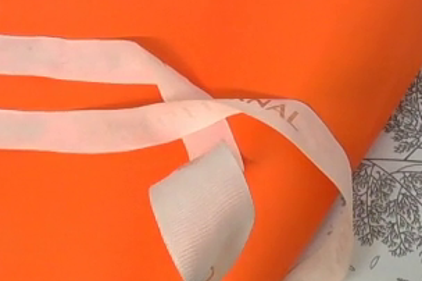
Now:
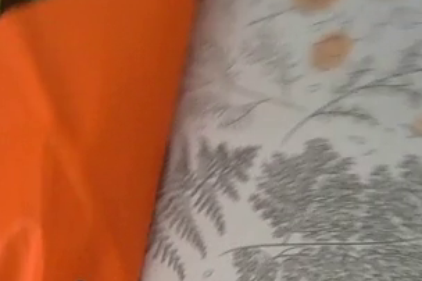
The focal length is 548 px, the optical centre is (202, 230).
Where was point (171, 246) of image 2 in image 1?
hidden
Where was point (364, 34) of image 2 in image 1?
out of view
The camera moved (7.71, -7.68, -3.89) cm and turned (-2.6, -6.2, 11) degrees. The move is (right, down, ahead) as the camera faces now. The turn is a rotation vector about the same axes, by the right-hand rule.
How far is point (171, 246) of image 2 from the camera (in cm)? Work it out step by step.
Same point in image 1: hidden, so can't triangulate
Depth ≈ 33.5 cm
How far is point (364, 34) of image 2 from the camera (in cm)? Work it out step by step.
Same point in image 1: out of view, so can't triangulate
Depth ≈ 28.8 cm
